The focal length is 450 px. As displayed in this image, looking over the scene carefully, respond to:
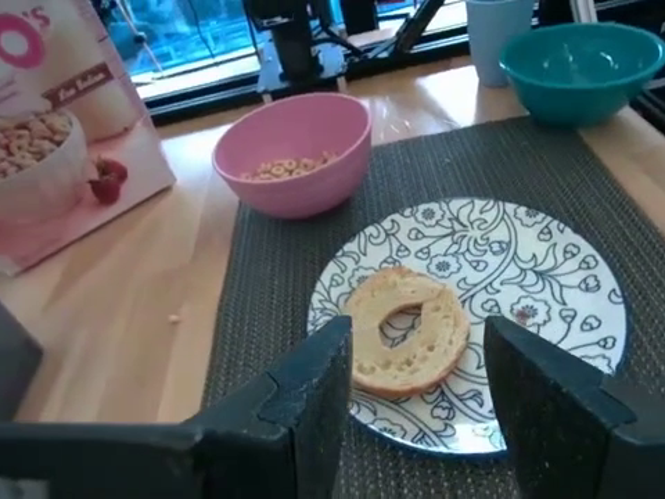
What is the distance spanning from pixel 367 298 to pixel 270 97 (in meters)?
0.416

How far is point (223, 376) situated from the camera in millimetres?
333

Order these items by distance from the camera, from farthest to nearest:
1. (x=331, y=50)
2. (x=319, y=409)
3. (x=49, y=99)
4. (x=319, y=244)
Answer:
1. (x=331, y=50)
2. (x=49, y=99)
3. (x=319, y=244)
4. (x=319, y=409)

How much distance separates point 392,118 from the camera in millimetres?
543

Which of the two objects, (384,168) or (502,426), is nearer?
(502,426)

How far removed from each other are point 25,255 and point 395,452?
0.431 m

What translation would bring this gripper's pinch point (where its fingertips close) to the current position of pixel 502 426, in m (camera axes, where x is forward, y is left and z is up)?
(-0.018, -0.015, -0.017)

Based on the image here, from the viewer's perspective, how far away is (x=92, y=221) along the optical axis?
0.510 m

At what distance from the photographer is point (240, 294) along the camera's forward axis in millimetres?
389

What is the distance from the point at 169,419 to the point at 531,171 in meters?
0.369

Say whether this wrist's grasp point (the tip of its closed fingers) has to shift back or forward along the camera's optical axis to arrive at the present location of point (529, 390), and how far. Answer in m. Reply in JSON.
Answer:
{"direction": "back", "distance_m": 0.031}

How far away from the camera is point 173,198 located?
52.8 centimetres

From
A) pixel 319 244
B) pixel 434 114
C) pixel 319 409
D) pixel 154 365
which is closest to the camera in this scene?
pixel 319 409

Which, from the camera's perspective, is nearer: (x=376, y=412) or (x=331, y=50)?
(x=376, y=412)

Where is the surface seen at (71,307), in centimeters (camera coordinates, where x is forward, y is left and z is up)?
(43.3, 23.8, -5.3)

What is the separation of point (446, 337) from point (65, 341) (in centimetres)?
32.4

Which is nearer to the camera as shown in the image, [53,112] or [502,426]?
[502,426]

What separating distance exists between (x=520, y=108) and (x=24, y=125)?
0.505 meters

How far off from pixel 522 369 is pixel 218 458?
61 mm

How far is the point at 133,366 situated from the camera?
36.3 cm

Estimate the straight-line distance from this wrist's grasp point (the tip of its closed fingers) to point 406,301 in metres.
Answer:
0.206

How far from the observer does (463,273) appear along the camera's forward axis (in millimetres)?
333

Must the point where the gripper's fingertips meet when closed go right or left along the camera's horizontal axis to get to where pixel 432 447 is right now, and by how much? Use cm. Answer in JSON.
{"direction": "right", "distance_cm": 3.5}

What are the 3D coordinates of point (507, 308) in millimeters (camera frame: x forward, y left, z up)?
(302, -123, -41)

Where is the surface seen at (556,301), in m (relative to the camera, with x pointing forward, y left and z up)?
(0.295, -0.155, -0.036)

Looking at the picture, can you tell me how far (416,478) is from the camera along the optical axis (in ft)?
0.809

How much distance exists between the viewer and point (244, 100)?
26.02 inches
